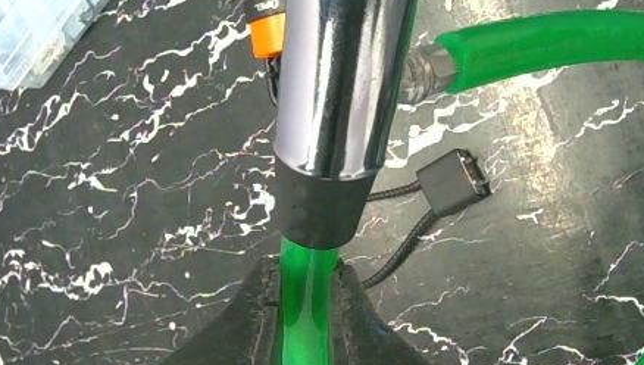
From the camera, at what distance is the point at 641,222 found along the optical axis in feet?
1.173

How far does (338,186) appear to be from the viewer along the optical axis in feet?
0.380

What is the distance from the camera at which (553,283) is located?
1.254 feet

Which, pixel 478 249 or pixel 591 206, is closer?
pixel 591 206

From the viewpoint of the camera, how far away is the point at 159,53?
531 mm

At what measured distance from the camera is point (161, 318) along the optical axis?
544mm

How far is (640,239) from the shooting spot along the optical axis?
358mm

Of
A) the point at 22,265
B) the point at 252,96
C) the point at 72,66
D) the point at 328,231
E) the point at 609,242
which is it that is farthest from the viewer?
the point at 22,265

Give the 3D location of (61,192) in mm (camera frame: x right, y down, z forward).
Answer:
(-248, 9, 600)

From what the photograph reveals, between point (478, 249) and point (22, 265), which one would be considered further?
point (22, 265)

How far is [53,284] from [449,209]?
0.412 metres

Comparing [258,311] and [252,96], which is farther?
[252,96]

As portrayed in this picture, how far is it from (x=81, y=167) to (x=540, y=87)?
16.08 inches

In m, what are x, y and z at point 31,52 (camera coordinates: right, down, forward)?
(-0.258, -0.115, 0.562)

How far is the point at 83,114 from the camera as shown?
0.581 m

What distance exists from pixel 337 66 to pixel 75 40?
532mm

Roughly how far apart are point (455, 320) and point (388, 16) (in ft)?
1.125

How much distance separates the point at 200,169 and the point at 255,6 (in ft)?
0.456

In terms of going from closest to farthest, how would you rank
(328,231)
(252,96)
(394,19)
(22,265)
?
(394,19) → (328,231) → (252,96) → (22,265)

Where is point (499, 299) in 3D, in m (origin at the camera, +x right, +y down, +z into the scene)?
(0.111, 0.074, 0.399)

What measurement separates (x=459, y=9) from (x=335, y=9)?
0.328 meters

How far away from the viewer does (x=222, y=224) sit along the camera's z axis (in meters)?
0.506

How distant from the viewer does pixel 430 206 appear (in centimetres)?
41.8
